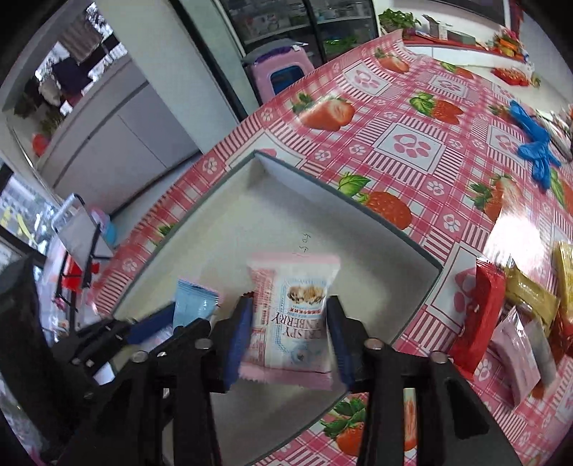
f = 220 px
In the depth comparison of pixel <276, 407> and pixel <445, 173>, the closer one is pixel <276, 407>.
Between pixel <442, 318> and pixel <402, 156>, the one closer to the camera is pixel <442, 318>.
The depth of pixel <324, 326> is 10.1 centimeters.
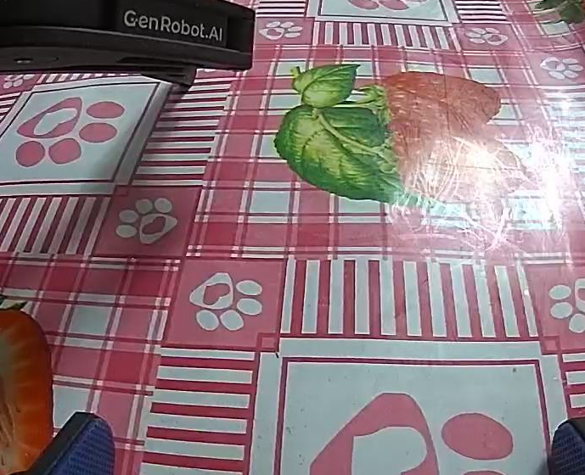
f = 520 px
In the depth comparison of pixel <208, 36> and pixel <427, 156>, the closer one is pixel <208, 36>.
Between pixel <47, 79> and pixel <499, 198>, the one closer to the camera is pixel <499, 198>.
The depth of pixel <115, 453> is 11.0 centimeters.
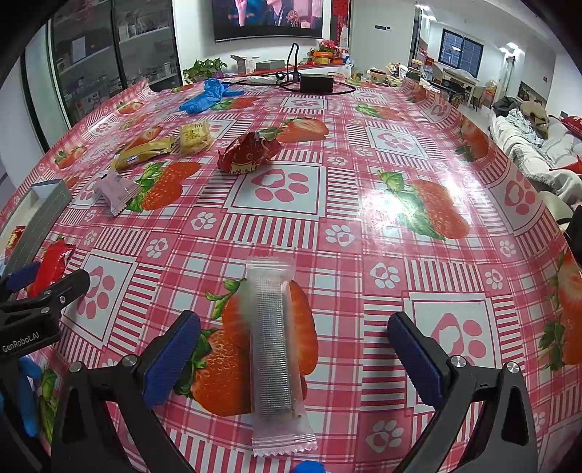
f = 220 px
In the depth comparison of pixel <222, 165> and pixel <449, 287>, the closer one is pixel <449, 287>.
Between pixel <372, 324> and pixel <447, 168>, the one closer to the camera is pixel <372, 324>.
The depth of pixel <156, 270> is 12.9 centimeters.
